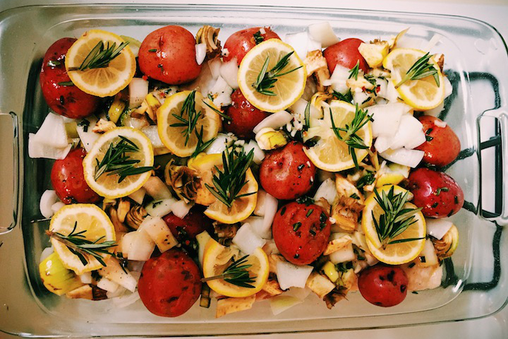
the lemon slice at (392, 248), width
1: 2.0 inches
2: 3.1 inches
=> 1: 2.0 inches
Depth to the artichoke heart at (57, 275), please.
1: 8.6 inches
2: 18.1 inches
3: 12.5 inches
4: 26.4 inches
=> 2: 18.1 inches
I'd like the real length of the rosemary sprig at (83, 245), please.
1: 4.5 inches
2: 2.1 inches
=> 2: 2.1 inches
Let me know the length of the chopped onion piece at (403, 157).
1: 0.9 inches
2: 1.4 inches
=> 2: 1.4 inches
So how far is the red potato at (61, 91) from the rosemary sprig at (83, 245)?
1: 9.3 inches
2: 4.9 inches
3: 17.7 inches
4: 2.6 inches
=> 2: 4.9 inches
